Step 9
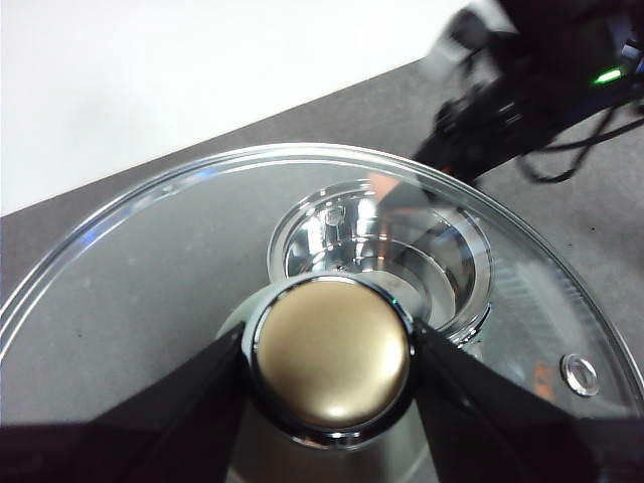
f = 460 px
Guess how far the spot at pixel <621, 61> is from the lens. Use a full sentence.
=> The depth of the spot at pixel <621, 61> is 11.1 inches.
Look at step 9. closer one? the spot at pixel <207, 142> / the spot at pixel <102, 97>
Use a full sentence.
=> Between the spot at pixel <207, 142> and the spot at pixel <102, 97>, the one more in the foreground is the spot at pixel <102, 97>.
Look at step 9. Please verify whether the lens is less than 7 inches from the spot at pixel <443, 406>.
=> Yes.
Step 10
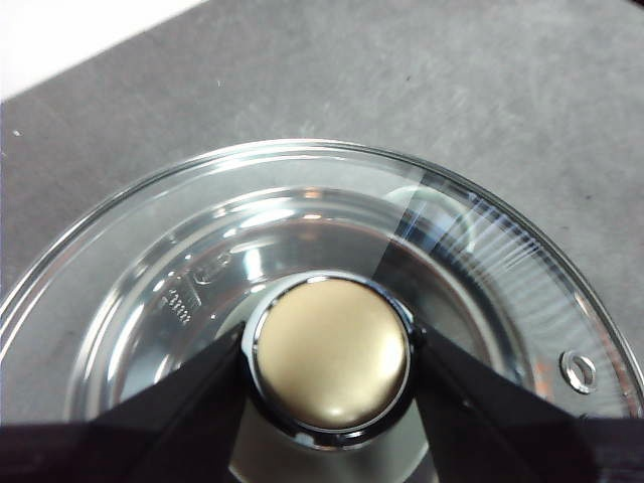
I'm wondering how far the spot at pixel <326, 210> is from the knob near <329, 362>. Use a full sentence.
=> A string stretched from the knob near <329, 362> to the spot at pixel <326, 210> would measure 5.0 inches.
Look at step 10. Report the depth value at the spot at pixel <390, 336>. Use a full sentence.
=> The camera sees the spot at pixel <390, 336> at a depth of 4.2 inches.
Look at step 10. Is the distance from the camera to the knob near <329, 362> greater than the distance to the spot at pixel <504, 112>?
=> No.
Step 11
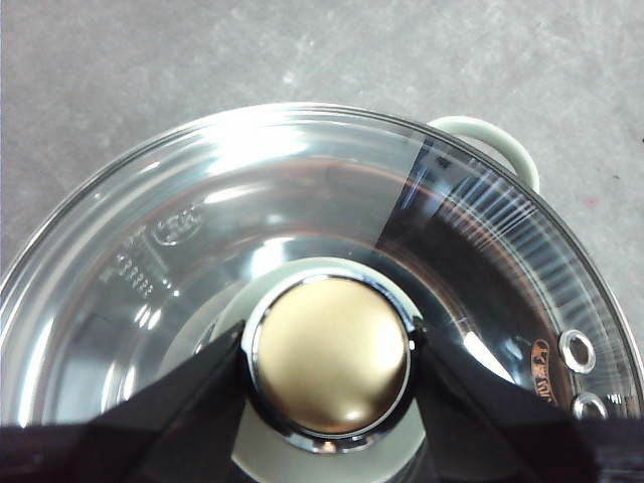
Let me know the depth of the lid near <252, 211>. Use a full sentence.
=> The estimated depth of the lid near <252, 211> from the camera is 8.7 inches.
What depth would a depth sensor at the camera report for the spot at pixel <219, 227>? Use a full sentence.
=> The range from the camera to the spot at pixel <219, 227> is 8.6 inches.
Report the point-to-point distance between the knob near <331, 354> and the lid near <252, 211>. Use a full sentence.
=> The distance separating the knob near <331, 354> and the lid near <252, 211> is roughly 5.1 inches.
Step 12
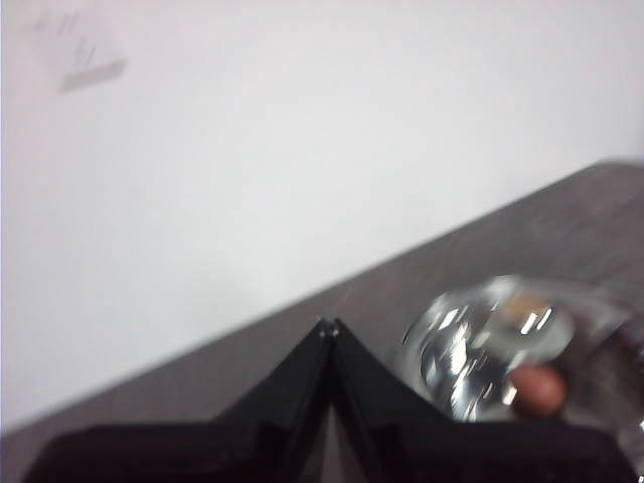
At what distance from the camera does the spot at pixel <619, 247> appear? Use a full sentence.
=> The depth of the spot at pixel <619, 247> is 29.6 inches.
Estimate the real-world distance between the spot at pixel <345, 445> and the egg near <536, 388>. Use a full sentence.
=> The actual distance between the spot at pixel <345, 445> and the egg near <536, 388> is close to 19.1 inches.
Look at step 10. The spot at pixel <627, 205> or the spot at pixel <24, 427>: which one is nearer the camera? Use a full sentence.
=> Of the spot at pixel <24, 427> and the spot at pixel <627, 205>, the one nearer the lens is the spot at pixel <24, 427>.
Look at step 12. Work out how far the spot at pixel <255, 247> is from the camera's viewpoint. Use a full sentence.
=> The spot at pixel <255, 247> appears at a camera distance of 31.4 inches.
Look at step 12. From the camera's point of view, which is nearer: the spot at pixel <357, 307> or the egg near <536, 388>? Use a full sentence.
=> Weighing the spot at pixel <357, 307> against the egg near <536, 388> for camera distance, the nearer is the egg near <536, 388>.
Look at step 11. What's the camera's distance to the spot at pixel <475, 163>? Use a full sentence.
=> The spot at pixel <475, 163> has a depth from the camera of 8.3 inches.
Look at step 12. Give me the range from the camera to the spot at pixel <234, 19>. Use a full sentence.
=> Looking through the camera, the spot at pixel <234, 19> is about 25.8 inches away.
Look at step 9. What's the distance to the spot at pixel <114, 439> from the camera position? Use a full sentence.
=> Looking through the camera, the spot at pixel <114, 439> is about 2.5 inches away.
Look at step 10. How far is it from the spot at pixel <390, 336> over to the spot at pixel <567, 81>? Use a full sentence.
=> The distance of the spot at pixel <390, 336> from the spot at pixel <567, 81> is about 23.0 inches.
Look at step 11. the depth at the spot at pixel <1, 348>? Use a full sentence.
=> As far as I can tell, the spot at pixel <1, 348> is 6.4 inches from the camera.
